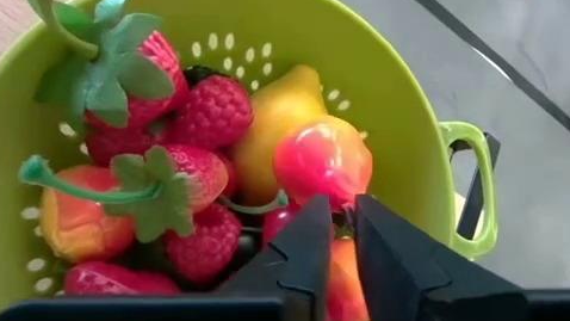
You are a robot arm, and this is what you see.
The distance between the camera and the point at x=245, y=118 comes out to 0.138 m.
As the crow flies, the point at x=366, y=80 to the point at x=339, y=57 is 0.014 m.
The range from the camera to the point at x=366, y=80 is 0.151 m.
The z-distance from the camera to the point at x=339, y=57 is 0.148 m.
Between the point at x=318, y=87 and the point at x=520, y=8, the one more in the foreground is the point at x=318, y=87.
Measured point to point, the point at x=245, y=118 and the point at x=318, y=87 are 0.037 m apart.
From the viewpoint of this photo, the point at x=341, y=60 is 0.148 m away.
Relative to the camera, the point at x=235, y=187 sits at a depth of 0.156 m.
